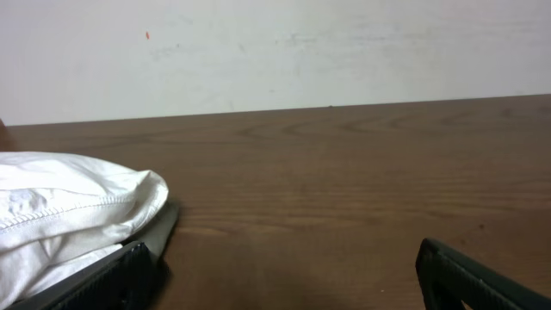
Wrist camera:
Q: Tell me which way, left or right, the TCP should go for the white garment at (79, 201). Answer in a sentence.
A: I'm going with left.
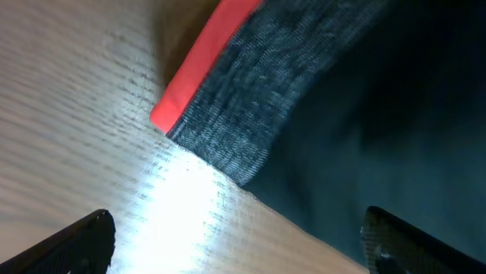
Q: Tell me which way, left or right, the TCP should go for the dark garment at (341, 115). Answer in a sentence.
A: I'm going with right.
